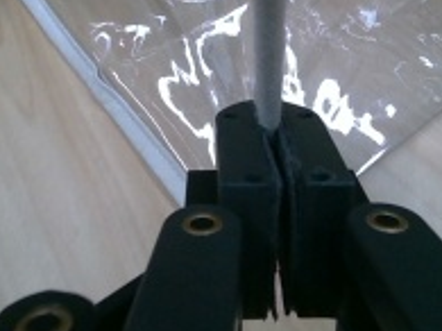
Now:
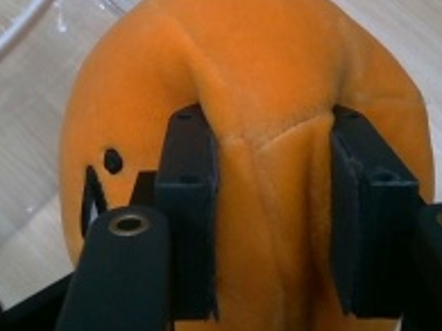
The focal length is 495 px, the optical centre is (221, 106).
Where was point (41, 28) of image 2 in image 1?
hidden
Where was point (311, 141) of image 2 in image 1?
moved
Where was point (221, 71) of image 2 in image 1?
out of view
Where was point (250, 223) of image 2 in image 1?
moved
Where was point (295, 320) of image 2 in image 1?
moved
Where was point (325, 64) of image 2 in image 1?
out of view
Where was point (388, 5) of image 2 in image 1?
out of view
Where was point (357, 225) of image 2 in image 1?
on the gripper
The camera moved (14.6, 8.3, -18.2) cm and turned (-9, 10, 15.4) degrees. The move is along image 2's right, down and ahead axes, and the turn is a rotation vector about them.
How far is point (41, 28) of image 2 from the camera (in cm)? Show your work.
In image 1: hidden, so can't triangulate
Depth ≈ 38.7 cm
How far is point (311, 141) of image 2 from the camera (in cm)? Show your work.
In image 1: it moved, so can't triangulate
Depth ≈ 8.6 cm
